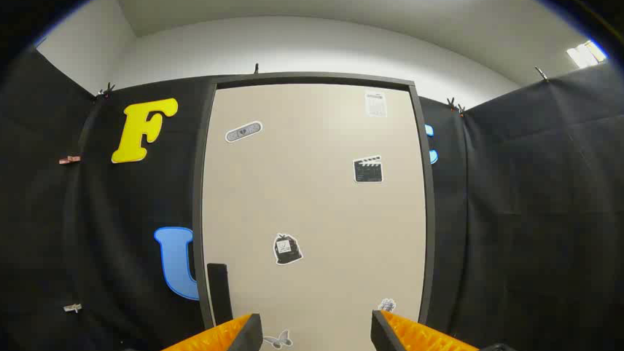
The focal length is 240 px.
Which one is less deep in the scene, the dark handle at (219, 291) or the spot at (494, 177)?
The dark handle at (219, 291).
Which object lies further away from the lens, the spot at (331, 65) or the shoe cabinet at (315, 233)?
The spot at (331, 65).
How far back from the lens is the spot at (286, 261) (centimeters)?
Approx. 31.5 centimetres.
